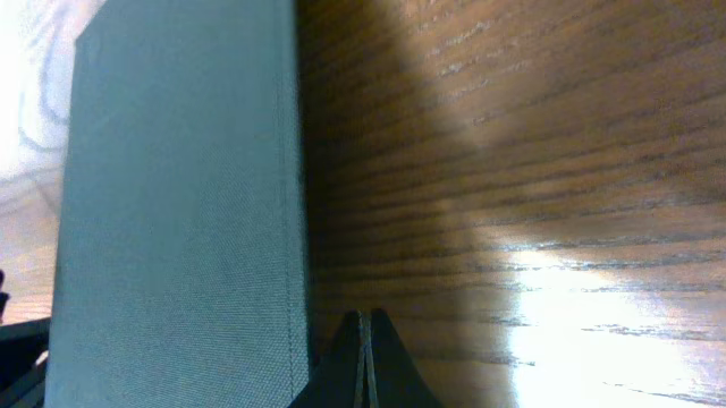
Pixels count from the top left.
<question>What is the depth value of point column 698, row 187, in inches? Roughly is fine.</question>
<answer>3 in</answer>
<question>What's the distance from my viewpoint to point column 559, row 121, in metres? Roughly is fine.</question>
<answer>0.10 m</answer>
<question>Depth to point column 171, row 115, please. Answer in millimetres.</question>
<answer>158 mm</answer>
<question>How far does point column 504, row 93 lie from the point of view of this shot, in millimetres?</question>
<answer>102 mm</answer>
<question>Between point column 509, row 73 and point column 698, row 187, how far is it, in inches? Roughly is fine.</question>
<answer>2 in</answer>
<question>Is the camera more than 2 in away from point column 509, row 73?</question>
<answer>yes</answer>
